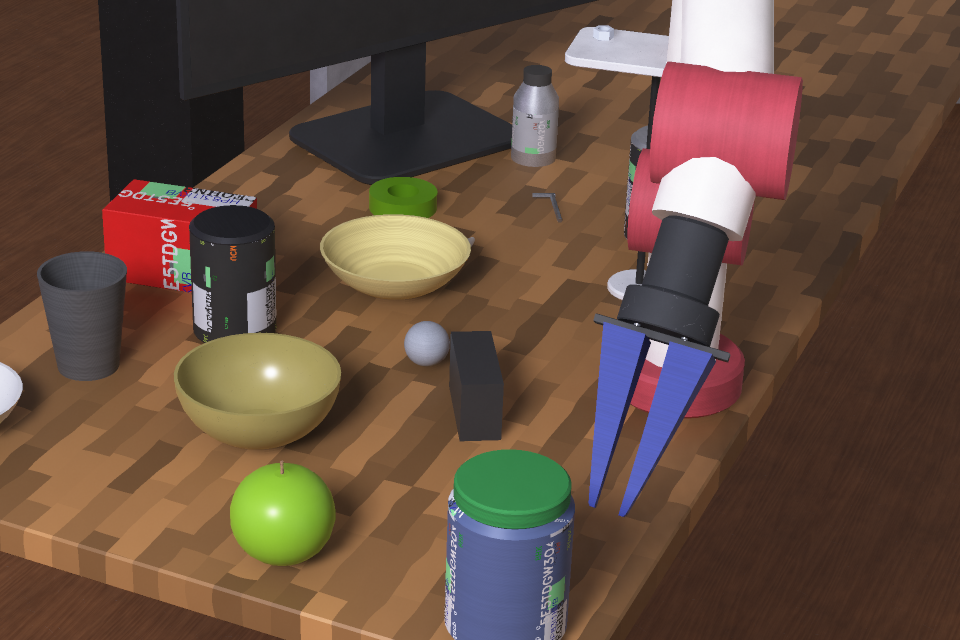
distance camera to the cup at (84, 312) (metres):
1.6
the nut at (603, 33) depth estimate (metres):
1.8
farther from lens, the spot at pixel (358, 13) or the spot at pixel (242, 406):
spot at pixel (358, 13)
